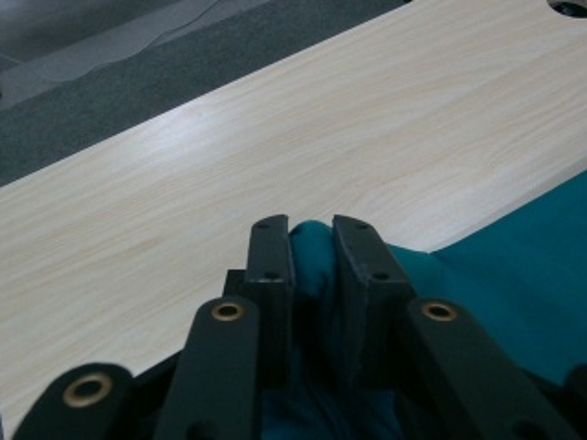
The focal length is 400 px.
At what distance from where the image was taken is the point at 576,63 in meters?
0.34

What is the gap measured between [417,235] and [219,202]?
0.14m

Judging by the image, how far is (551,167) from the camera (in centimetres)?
29.0

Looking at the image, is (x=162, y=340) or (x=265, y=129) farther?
(x=265, y=129)

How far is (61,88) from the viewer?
4.482 feet

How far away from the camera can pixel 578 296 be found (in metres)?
0.23

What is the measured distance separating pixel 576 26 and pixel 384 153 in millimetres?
221

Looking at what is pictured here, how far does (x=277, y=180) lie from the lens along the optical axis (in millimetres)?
299

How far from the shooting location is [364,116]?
0.32m

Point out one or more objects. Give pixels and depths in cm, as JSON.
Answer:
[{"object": "teal cloth", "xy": [549, 275], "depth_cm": 23.8}]

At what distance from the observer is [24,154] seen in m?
1.23

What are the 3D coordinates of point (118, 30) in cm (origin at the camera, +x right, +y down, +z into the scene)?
(-67.5, -73.2, 149.7)

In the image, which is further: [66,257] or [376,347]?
[66,257]

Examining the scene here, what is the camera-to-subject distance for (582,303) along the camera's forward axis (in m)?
0.23

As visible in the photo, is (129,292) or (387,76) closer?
(129,292)

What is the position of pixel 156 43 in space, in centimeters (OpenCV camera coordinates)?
(-50.3, -65.2, 143.9)

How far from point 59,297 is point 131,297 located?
0.169ft

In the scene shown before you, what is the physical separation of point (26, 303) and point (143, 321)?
8.8 cm
